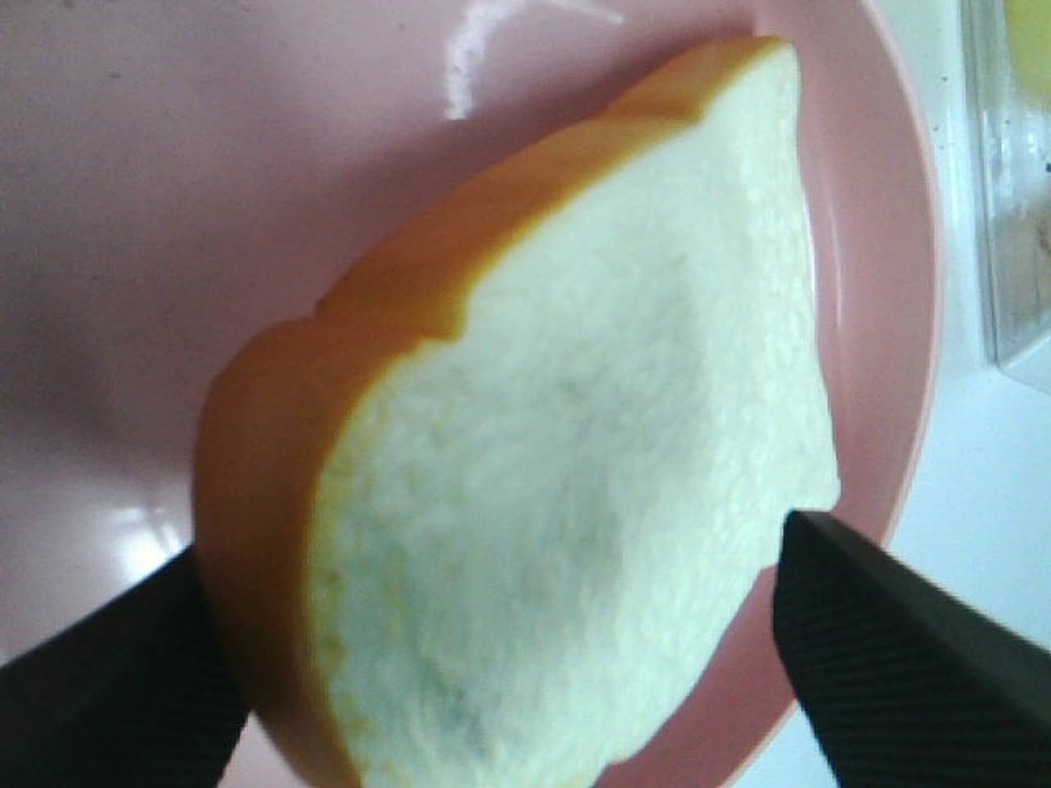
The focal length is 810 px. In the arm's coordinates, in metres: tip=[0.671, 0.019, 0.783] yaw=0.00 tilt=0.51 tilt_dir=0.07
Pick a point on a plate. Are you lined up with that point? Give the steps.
Plate: at (206, 156)
Where the gripper would land: (522, 570)
Gap right in the image: about -0.030 m
Gap up in the image: about 0.056 m
Image right, in the arm's axes = (cos(yaw), sin(yaw)) = (cos(0.00), sin(0.00)) = (1.000, 0.000)
Image up, in the arm's axes = (-sin(yaw), cos(yaw)) = (0.000, 1.000)
Move = gap right * image right + gap up * image up = -0.030 * (1.000, 0.000) + 0.056 * (0.000, 1.000) = (-0.030, 0.056) m
Goal = tip + move = (0.671, 0.019) + (-0.030, 0.056) = (0.641, 0.075) m
Distance to move = sqrt((-0.030)^2 + 0.056^2) = 0.064 m
Lined up (within 0.02 m)? 0.064 >= 0.02, so no
